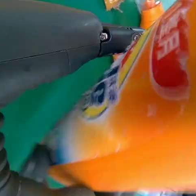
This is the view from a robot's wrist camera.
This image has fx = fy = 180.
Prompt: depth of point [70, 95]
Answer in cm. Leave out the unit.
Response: 34.9

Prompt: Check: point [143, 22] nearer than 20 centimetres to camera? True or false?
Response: False.

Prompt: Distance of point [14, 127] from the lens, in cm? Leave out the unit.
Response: 28.3

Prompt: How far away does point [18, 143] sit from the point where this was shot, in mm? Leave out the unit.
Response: 294

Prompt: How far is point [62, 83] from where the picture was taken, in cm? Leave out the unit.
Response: 33.0

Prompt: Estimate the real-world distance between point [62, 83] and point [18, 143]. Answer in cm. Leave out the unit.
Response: 12.2

